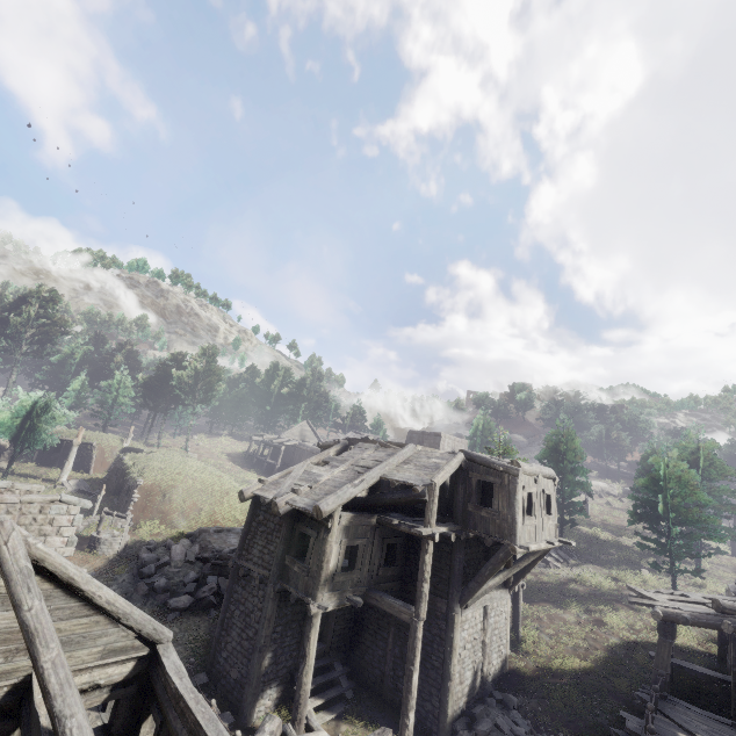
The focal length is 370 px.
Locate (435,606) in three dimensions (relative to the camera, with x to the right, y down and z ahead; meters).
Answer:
(2.66, 9.44, 14.52)

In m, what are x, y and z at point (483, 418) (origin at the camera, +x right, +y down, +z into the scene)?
(17.17, 7.79, 55.28)

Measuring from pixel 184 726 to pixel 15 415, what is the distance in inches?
1292

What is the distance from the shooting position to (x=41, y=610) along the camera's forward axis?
7262mm

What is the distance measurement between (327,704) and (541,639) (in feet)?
36.9

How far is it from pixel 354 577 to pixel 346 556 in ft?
21.6

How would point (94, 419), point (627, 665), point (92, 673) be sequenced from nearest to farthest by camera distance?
point (92, 673)
point (627, 665)
point (94, 419)

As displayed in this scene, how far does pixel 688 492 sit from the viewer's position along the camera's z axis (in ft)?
78.3

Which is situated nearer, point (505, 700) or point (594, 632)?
point (505, 700)

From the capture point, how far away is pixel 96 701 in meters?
9.10

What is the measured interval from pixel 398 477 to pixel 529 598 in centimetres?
1592

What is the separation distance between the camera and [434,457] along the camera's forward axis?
15939 mm

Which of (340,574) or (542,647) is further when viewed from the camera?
(542,647)

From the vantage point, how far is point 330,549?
515 inches

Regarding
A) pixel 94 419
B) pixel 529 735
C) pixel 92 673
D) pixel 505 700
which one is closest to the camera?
pixel 92 673

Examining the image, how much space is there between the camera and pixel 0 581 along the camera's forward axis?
7958mm

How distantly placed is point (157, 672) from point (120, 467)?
25.8m

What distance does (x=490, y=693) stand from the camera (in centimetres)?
1473

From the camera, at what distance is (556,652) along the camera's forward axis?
18.0 meters

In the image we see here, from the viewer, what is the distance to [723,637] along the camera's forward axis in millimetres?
18515

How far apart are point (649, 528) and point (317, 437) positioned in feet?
133

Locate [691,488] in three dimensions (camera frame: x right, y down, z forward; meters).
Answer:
(20.71, 7.82, 23.82)

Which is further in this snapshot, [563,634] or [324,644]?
[563,634]
